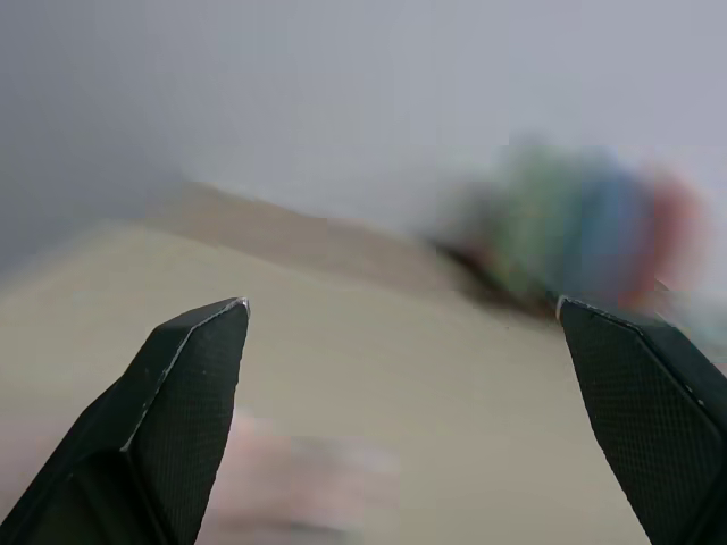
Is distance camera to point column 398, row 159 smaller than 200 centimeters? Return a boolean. True
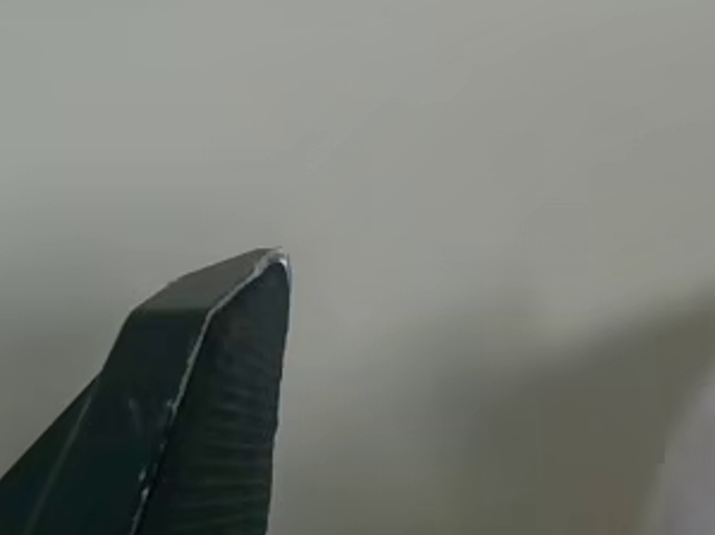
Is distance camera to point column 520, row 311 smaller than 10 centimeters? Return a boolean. False
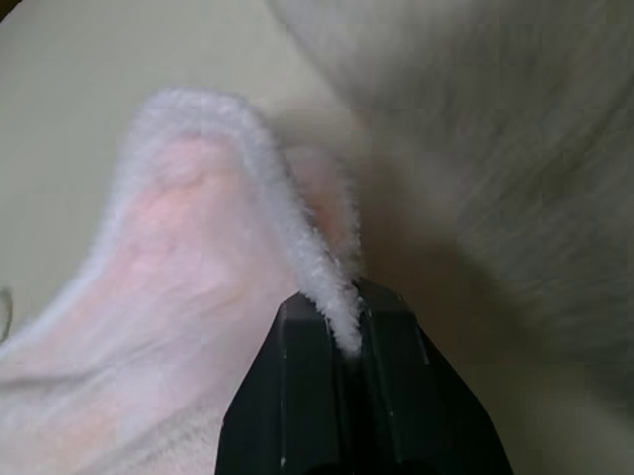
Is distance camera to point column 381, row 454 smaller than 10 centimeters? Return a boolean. True
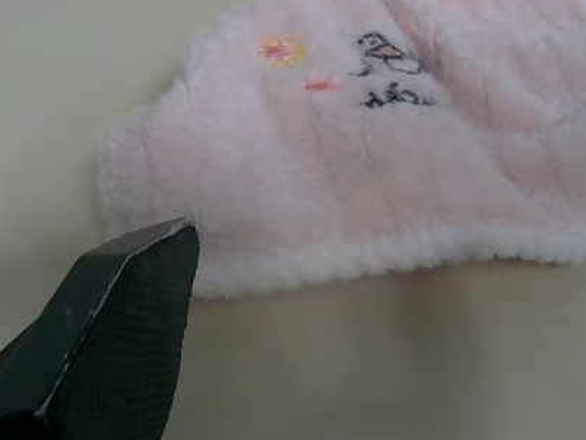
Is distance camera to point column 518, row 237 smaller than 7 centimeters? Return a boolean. False
